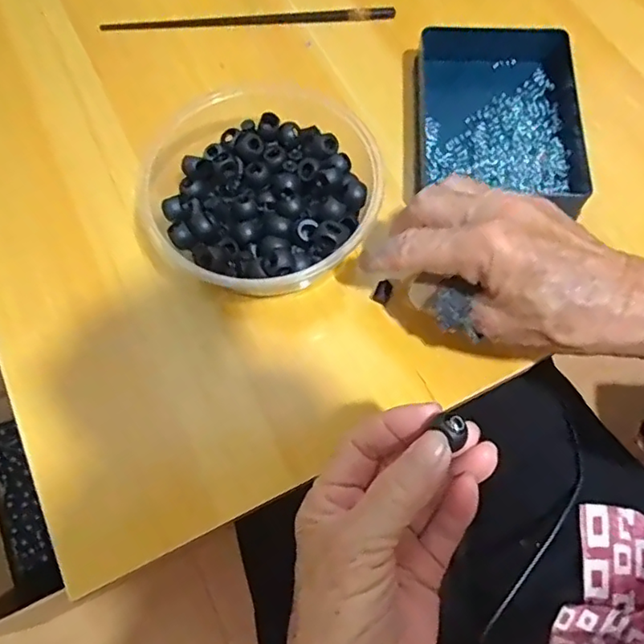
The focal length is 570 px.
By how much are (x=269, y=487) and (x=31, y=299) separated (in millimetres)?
201

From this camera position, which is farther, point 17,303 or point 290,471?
point 17,303

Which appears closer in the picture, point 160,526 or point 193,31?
point 160,526

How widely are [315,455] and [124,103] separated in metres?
0.306

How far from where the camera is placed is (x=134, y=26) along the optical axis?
459 millimetres

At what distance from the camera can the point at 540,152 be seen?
395mm

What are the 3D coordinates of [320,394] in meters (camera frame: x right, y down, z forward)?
(-0.001, 0.044, 0.347)

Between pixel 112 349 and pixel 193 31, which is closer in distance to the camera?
pixel 112 349

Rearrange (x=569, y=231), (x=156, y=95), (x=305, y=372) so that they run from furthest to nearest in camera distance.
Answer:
(x=156, y=95) → (x=305, y=372) → (x=569, y=231)

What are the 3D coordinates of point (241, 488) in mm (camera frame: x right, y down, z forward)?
(-46, 95, 325)

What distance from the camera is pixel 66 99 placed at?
43.9cm

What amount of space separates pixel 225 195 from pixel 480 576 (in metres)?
0.327

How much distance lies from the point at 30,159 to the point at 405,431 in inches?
13.44

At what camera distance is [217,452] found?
1.100 feet

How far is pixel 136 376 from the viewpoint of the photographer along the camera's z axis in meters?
0.353

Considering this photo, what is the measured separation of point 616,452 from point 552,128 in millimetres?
241

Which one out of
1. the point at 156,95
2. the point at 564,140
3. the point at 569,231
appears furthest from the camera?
the point at 156,95

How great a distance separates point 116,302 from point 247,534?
191mm

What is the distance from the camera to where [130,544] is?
0.312 meters

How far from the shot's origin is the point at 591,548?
366 millimetres

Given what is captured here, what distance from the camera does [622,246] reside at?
38.4 centimetres

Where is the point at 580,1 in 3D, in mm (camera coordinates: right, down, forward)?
(210, -260, 461)

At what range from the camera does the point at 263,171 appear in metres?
0.376
